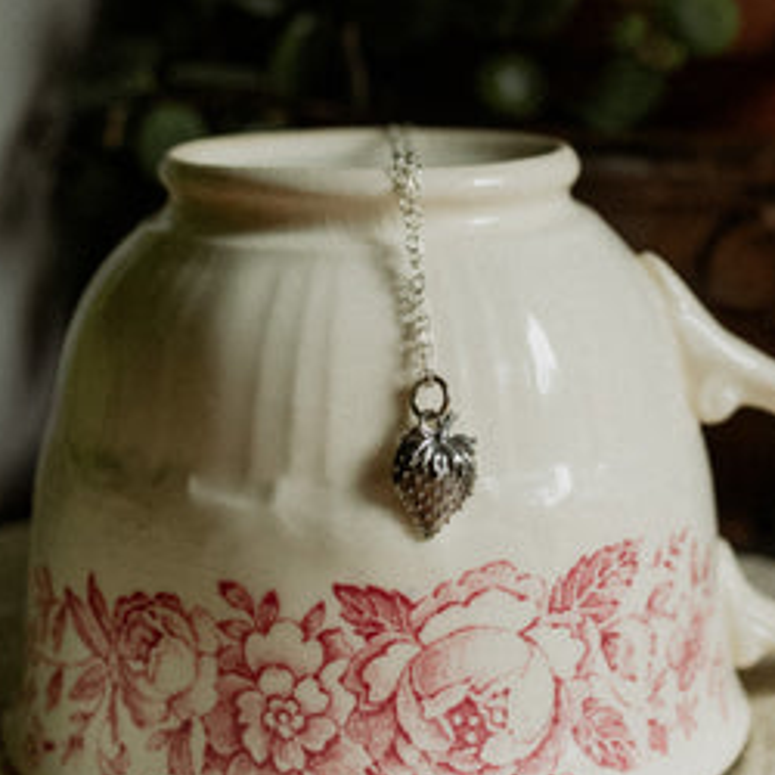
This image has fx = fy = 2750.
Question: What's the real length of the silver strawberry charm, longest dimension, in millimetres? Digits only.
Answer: 19

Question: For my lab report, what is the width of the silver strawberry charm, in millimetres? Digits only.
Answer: 9

